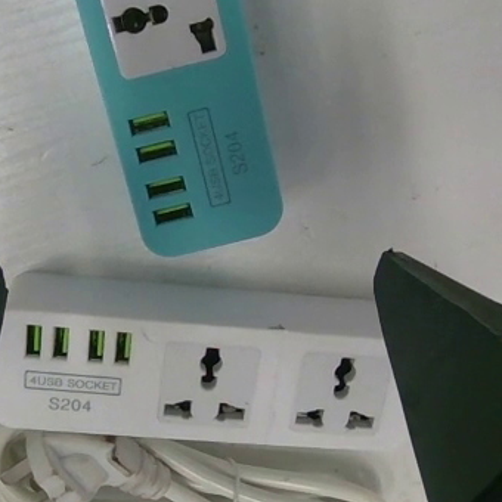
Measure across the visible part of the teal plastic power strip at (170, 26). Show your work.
Physical size ~ 4.8 cm
Edge pixels: (91, 46), (243, 8)
Size in pixels = sqrt((243 - 91)**2 + (46 - 8)**2) = 157 px
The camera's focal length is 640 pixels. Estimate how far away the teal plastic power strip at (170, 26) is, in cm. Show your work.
Distance from the camera = focal length * physical size / size in pixels = 640 * 4.8 / 157 = 19.6 cm
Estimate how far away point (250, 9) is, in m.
0.221
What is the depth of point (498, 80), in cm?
23.3
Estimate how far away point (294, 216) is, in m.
0.243
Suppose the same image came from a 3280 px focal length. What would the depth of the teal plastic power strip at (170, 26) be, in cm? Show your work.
Distance from the camera = focal length * physical size / size in pixels = 3280 * 4.8 / 157 = 100.3 cm
